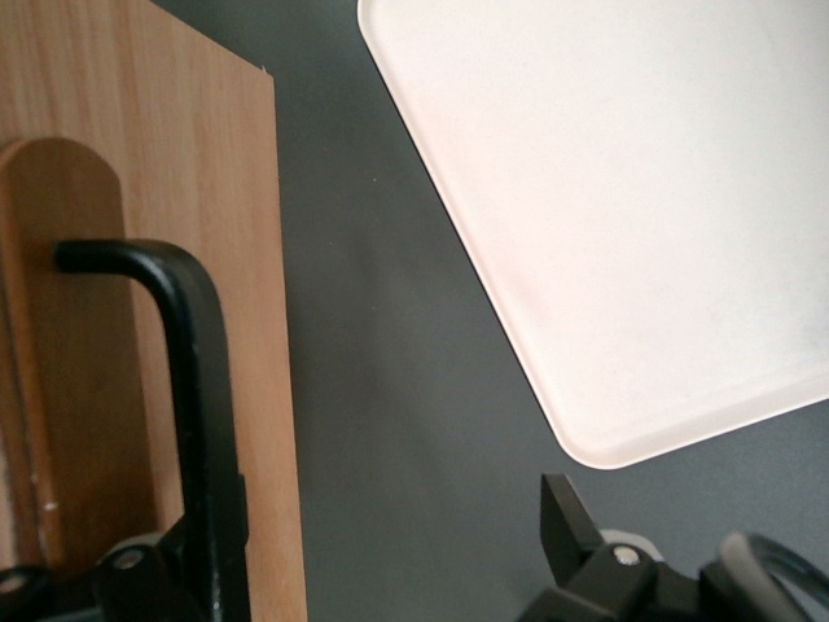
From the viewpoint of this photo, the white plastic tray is 0.33 m away.
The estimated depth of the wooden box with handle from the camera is 0.14 m.
